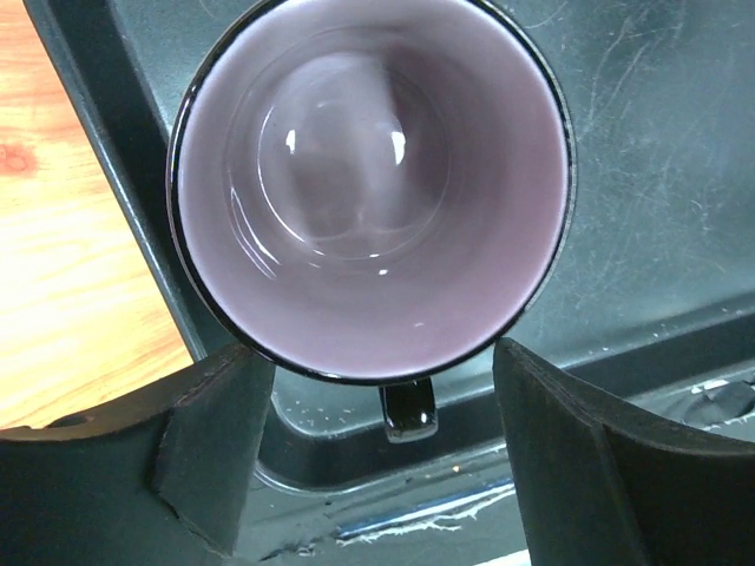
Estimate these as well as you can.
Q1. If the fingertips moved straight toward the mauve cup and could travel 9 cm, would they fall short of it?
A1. No

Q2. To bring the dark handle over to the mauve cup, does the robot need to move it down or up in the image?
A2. Up

